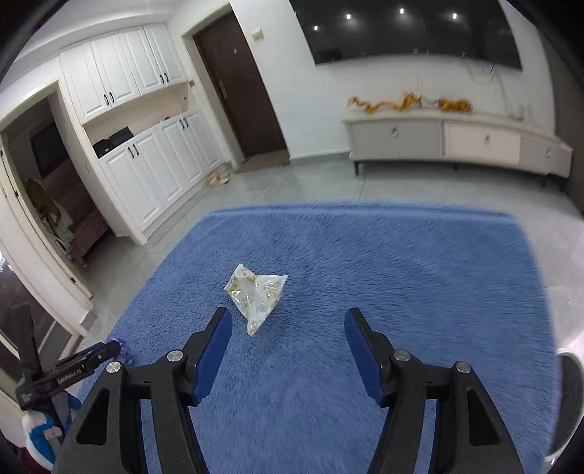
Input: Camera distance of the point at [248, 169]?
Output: 227.8 cm
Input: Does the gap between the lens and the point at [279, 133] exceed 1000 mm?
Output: Yes
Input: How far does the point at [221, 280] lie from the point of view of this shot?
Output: 29.4 cm
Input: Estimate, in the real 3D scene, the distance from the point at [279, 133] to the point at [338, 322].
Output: 250.3 cm
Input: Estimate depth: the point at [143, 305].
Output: 31.1 cm
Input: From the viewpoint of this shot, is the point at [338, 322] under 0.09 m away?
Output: No
